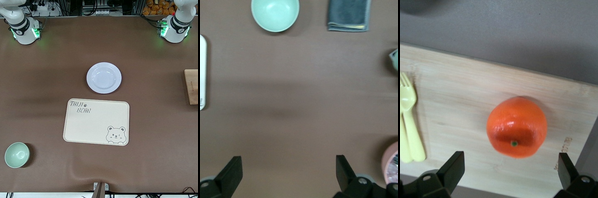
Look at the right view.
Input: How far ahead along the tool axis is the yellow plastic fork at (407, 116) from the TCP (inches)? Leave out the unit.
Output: 2.9
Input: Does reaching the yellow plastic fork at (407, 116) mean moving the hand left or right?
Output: left
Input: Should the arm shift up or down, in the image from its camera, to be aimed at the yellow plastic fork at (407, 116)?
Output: up
